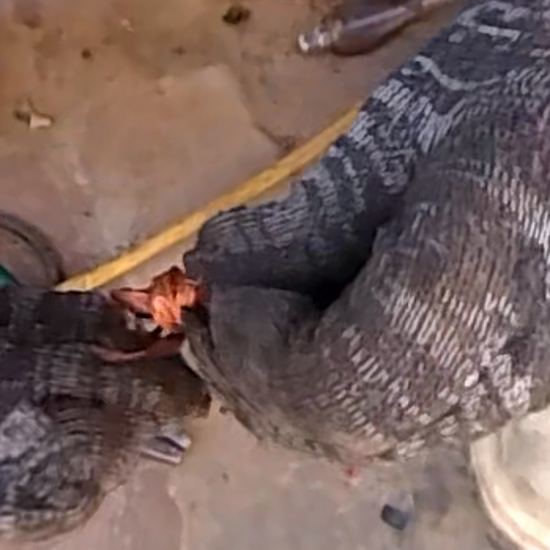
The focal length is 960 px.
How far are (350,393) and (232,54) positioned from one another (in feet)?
1.42

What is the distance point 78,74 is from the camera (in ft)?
1.79

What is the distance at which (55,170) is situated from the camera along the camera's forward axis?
50.9 cm

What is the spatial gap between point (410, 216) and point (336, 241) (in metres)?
0.04

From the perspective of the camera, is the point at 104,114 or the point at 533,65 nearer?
the point at 533,65

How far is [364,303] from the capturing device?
0.17 metres

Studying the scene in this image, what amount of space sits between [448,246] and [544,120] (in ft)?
0.09

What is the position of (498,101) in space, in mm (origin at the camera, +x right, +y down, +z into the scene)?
(40, -31, 178)

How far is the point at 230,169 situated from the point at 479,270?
36.1 cm

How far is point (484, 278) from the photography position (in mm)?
161

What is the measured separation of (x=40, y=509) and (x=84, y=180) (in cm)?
37.0

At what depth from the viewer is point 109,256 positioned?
0.48 meters

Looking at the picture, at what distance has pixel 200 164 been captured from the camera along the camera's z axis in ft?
1.69

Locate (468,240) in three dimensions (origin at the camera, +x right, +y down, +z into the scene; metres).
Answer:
(0.031, -0.006, 0.162)

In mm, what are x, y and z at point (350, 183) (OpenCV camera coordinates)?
(16, -19, 204)

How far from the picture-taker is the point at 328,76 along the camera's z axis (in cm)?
56.5

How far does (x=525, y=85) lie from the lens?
17.7 cm

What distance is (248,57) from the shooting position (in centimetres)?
56.6

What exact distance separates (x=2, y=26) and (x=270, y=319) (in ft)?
1.45

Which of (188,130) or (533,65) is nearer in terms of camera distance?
(533,65)
